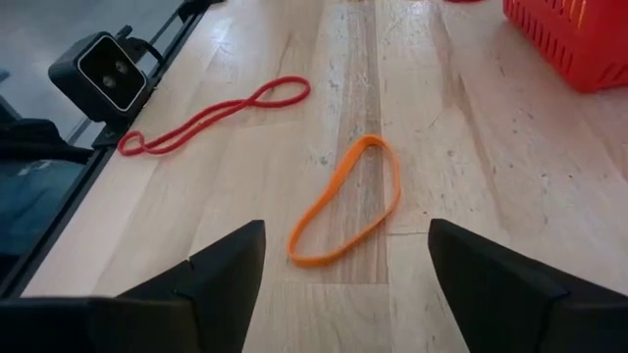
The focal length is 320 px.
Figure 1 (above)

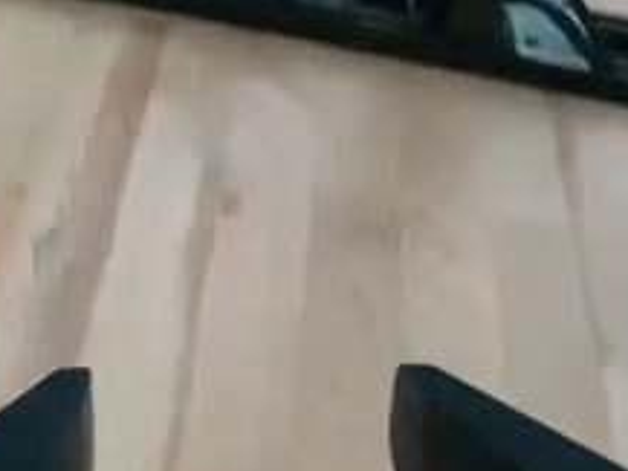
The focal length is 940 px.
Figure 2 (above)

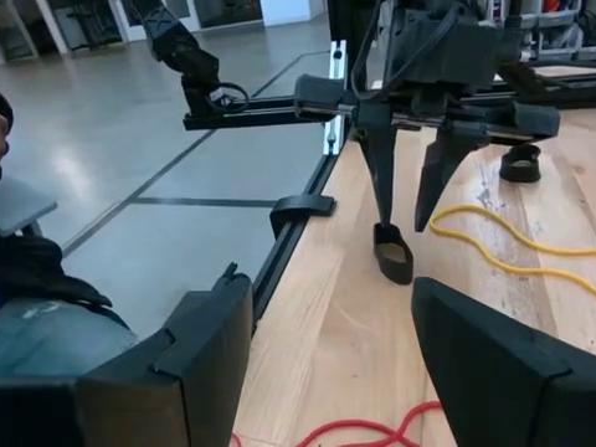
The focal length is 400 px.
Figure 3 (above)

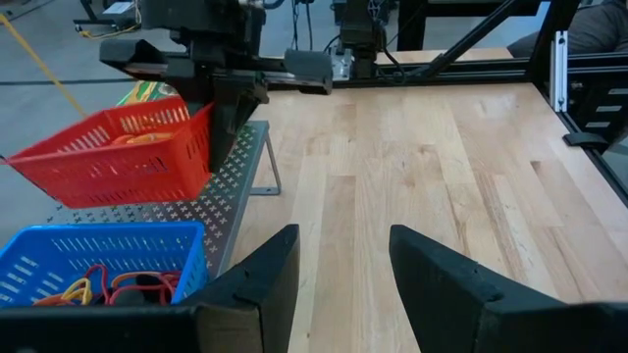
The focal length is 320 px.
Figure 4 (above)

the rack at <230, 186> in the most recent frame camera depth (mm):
340
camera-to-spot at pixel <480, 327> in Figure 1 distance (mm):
78
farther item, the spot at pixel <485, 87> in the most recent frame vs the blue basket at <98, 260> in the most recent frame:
spot at pixel <485, 87> in the most recent frame
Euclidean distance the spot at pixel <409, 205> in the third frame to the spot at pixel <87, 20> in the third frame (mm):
6784
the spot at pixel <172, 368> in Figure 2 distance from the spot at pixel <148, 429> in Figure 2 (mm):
32
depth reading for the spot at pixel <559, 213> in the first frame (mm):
124
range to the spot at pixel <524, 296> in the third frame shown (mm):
265
